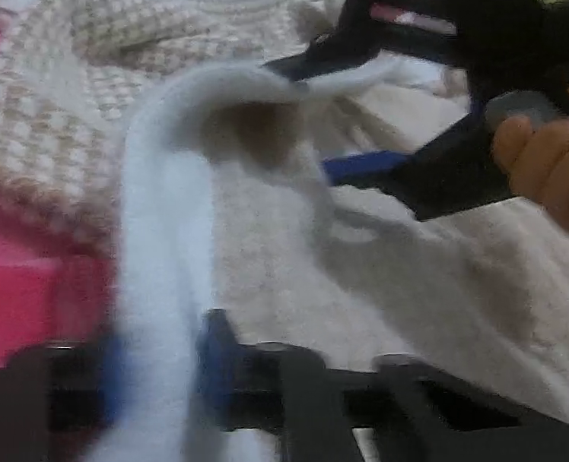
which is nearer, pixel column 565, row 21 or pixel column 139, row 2 Pixel column 565, row 21
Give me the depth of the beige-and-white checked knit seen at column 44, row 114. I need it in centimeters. 21.6 centimetres
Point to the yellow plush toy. Not in the image
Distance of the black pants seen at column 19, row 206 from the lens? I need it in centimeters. Not in frame
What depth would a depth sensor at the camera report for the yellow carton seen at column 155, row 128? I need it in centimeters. Not visible
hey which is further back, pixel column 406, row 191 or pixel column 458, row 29 Pixel column 406, row 191
